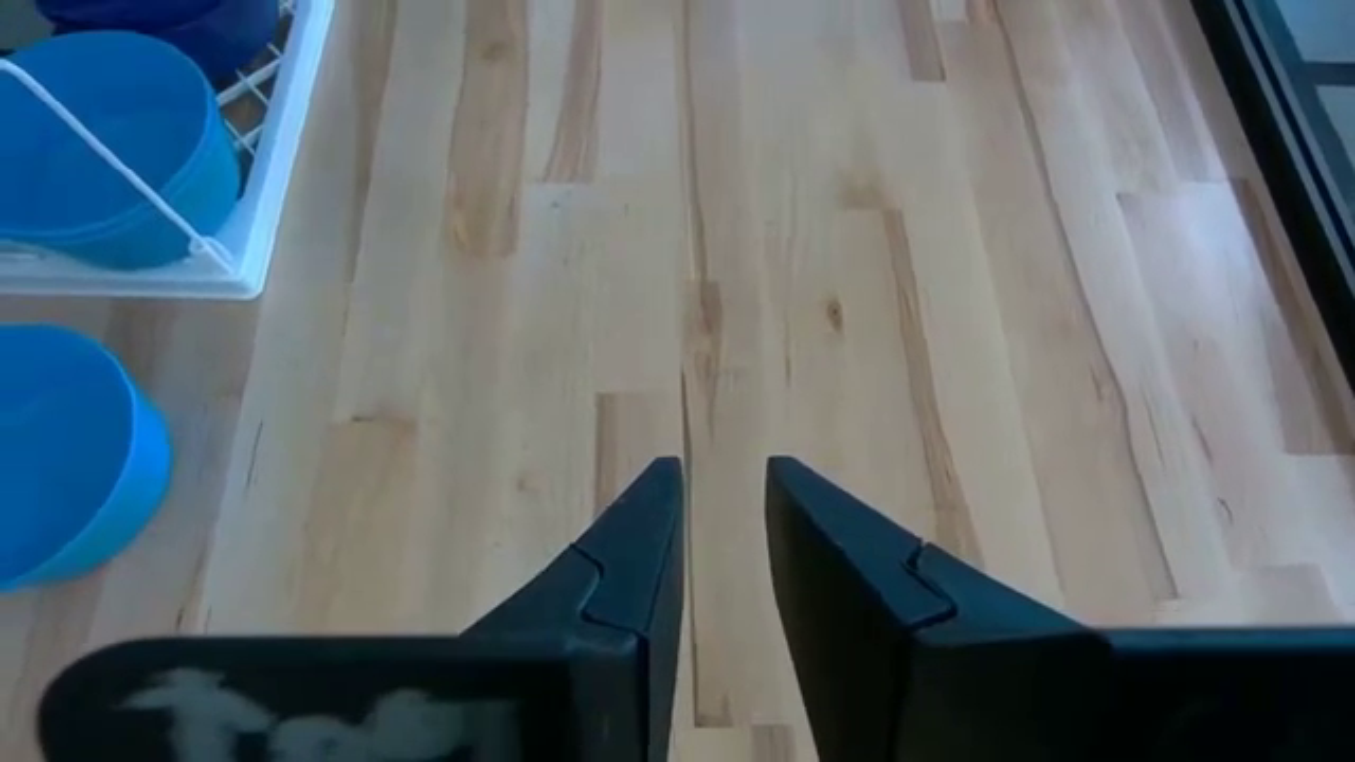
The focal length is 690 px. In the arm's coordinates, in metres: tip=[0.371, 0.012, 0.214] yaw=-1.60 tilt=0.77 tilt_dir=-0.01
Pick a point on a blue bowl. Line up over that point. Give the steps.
Blue bowl: at (87, 456)
Spot straight below the gripper: (705, 613)
Offset right in the image ≈ -0.290 m
Offset up in the image ≈ 0.067 m
Image right, in the arm's axes = (cos(yaw), sin(yaw)) = (cos(-1.60), sin(-1.60)) = (-0.029, -1.000)
Image up, in the arm's axes = (-sin(yaw), cos(yaw)) = (1.000, -0.029)
Move = offset right * image right + offset up * image up = -0.290 * (-0.029, -1.000) + 0.067 * (1.000, -0.029) = (0.075, 0.288) m
New position = tip + move = (0.371, 0.012) + (0.075, 0.288) = (0.446, 0.300) m
Distance to move = sqrt(0.075^2 + 0.288^2) = 0.298 m
Already lined up (within 0.02 m)? 0.298 >= 0.02, so no
